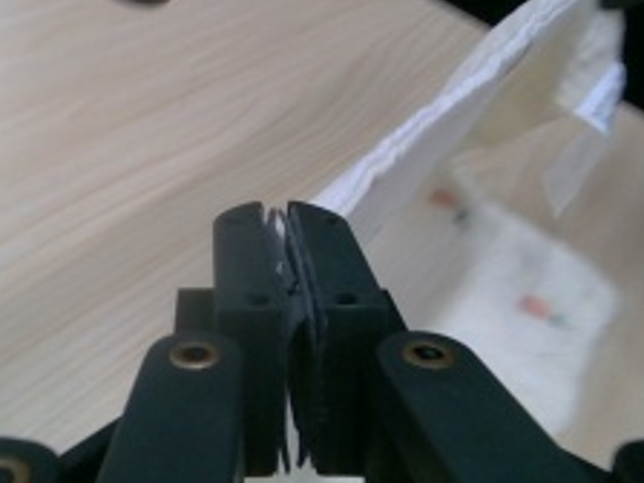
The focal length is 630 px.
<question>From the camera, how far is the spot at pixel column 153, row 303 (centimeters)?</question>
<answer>around 26.0cm</answer>
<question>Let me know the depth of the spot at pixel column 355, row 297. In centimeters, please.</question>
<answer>around 8.3cm</answer>
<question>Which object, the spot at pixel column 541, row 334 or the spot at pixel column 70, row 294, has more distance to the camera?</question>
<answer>the spot at pixel column 541, row 334</answer>
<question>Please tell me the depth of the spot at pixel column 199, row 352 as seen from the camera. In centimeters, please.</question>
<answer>around 7.4cm</answer>
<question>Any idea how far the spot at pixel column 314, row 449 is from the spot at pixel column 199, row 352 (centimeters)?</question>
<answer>around 2.2cm</answer>
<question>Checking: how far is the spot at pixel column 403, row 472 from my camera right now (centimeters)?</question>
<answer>around 7.3cm</answer>
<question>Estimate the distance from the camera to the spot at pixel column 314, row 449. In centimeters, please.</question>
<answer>around 8.4cm</answer>
